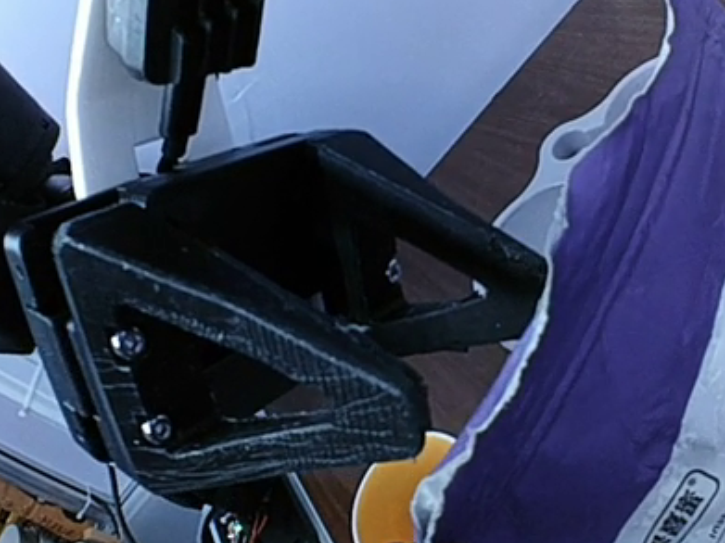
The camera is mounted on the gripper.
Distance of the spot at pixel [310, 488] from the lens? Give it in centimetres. 56.3 centimetres
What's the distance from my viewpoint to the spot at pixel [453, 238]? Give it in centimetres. 13.8 centimetres
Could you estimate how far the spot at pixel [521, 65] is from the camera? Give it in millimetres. 708 millimetres
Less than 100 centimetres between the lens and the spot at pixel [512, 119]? yep
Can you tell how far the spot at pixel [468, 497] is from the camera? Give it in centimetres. 9.1 centimetres
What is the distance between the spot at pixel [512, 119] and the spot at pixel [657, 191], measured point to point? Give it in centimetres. 58.7 centimetres
